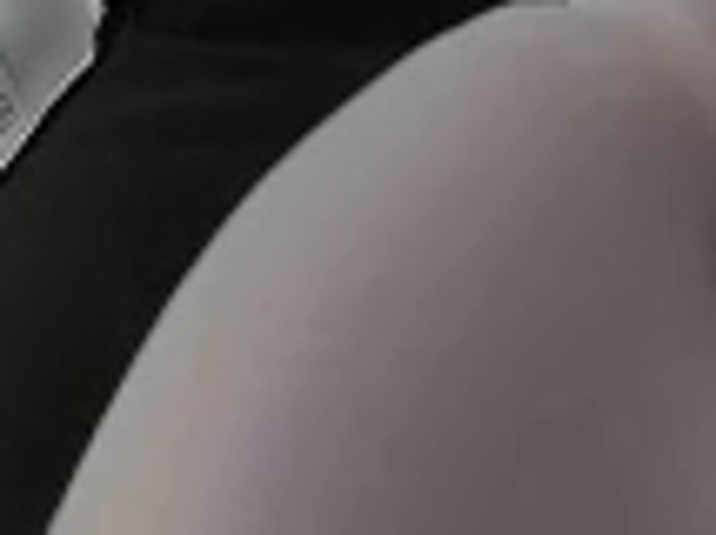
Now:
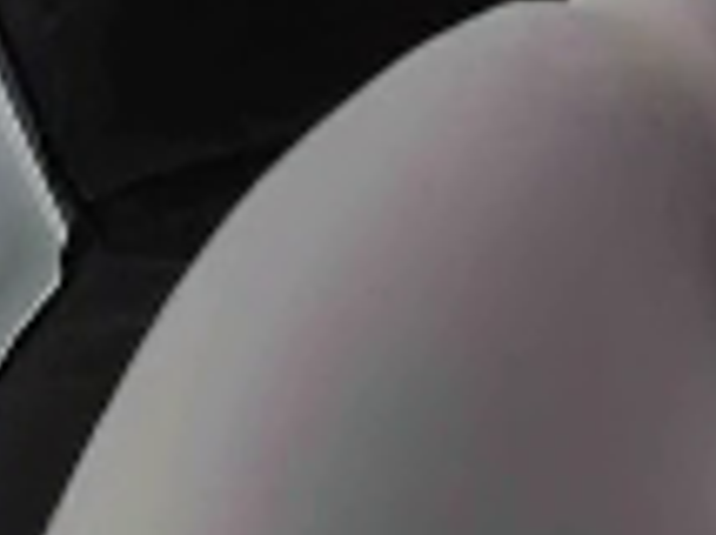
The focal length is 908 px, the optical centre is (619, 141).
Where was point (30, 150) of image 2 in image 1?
out of view
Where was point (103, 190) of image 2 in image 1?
out of view
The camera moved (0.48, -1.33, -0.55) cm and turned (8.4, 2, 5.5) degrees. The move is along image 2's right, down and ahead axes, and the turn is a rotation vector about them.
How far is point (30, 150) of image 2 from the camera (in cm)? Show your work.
Same point in image 1: out of view, so can't triangulate
Depth: about 125.1 cm
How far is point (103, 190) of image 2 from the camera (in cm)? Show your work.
Same point in image 1: out of view, so can't triangulate
Depth: about 131.2 cm
